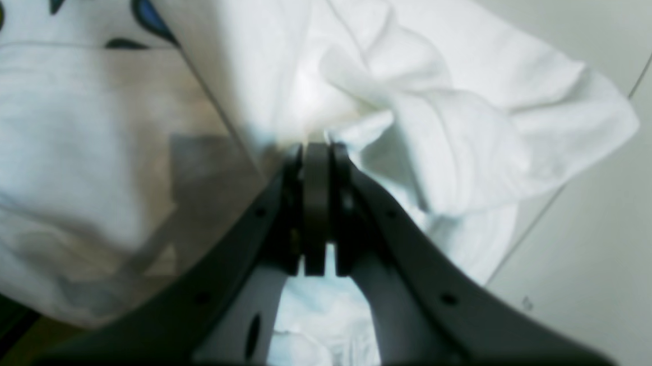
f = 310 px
**How far is the point at 393,20 from the point at 105,173 in cm?**
~15.2 centimeters

**How far is the point at 428,344 from the point at 251,118 in cm?**
~10.1 centimeters

**How far is the point at 86,54 from the point at 120,123 in cm?**
~3.1 centimeters

**Is the distance from the camera to the point at 251,118 smaller than the distance from the camera to the point at 105,173?**
yes

**Give me the range from the camera to the point at 120,123. In cm, please.**
~14.4 centimeters

**How far is the point at 86,54 from me, looking through this camera in cm?**
~13.4 centimeters

**What's the distance from my viewpoint to the point at 393,20 in cm?**
~13.2 centimeters

